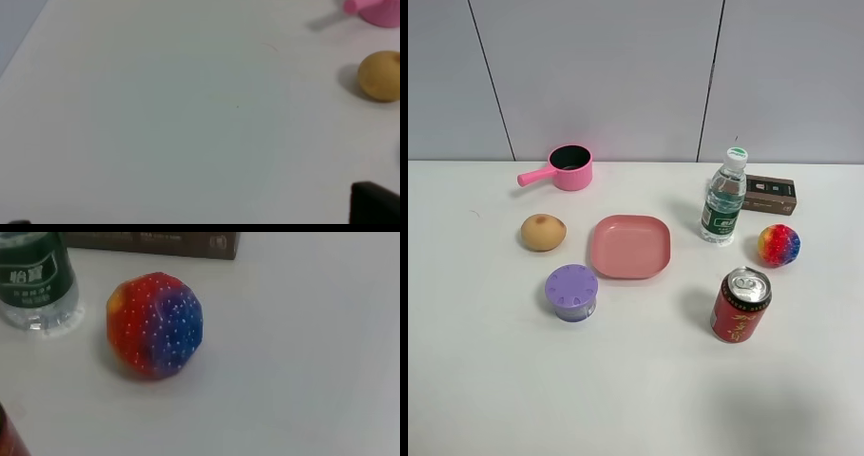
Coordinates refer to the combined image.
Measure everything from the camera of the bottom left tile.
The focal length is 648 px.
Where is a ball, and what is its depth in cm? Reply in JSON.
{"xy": [154, 325], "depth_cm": 42.1}
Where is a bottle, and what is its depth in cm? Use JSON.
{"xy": [17, 246], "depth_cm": 43.3}
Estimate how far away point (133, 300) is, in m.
0.424
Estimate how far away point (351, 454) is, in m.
0.425
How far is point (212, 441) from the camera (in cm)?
43.6
